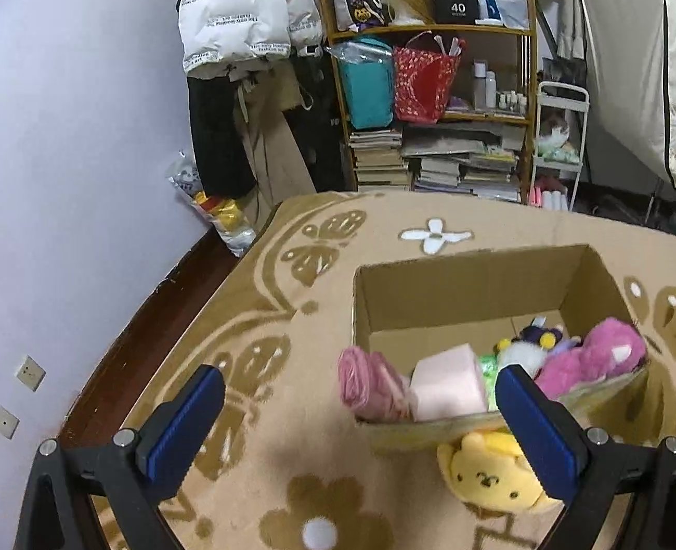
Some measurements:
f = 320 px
Prompt: camera to the open cardboard box near (469, 295) distance pls
I need it in cm. Digits only. If it isn't there, say "n/a".
Response: 31

Prompt: Check whether the distance from the camera to the magenta plush exceeds 12 centimetres. If it isn't there, say "n/a".
Response: yes

Prompt: Give the pixel coordinates of the blanket. If it isn't there, say "n/a".
Response: (313, 508)

Prompt: Going by depth from the camera, is the white cart the nearer one relative to the spot at pixel (512, 339)? If it isn't there, say "n/a".
Response: no

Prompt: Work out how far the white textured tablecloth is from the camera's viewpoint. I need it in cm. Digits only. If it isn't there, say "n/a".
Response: n/a

Prompt: Looking at this photo, what's the depth of the spot at pixel (148, 297) in cm? Digits only.
Response: 110

